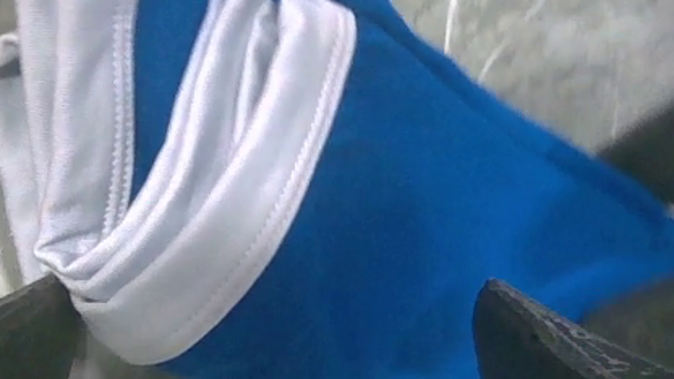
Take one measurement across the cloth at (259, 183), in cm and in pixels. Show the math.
Physical size: about 9.3 cm
Edge pixels: (120, 355), (397, 13)
Size in pixels = sqrt((397 - 120)^2 + (355 - 13)^2) = 440 px
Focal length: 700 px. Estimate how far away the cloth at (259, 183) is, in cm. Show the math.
Depth = focal length * physical size / size in pixels = 700 * 9.3 / 440 = 14.8 cm
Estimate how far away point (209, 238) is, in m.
0.130
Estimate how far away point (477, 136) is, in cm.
17.1
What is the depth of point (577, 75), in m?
0.225
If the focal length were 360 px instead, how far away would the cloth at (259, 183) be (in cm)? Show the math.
Depth = focal length * physical size / size in pixels = 360 * 9.3 / 440 = 7.6 cm
